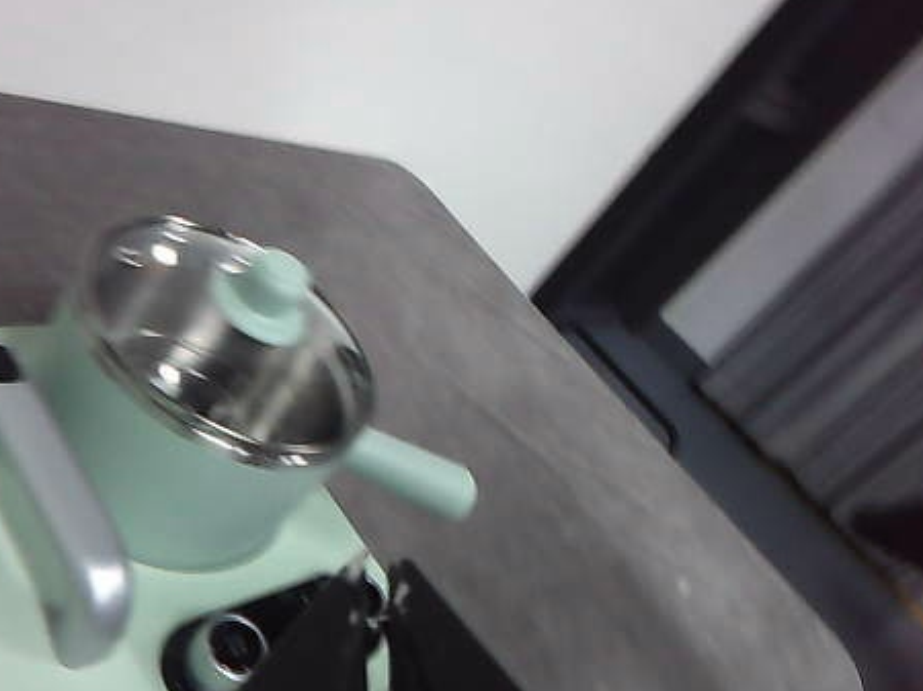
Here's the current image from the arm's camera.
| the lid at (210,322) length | 0.154 m |
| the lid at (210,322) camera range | 0.423 m |
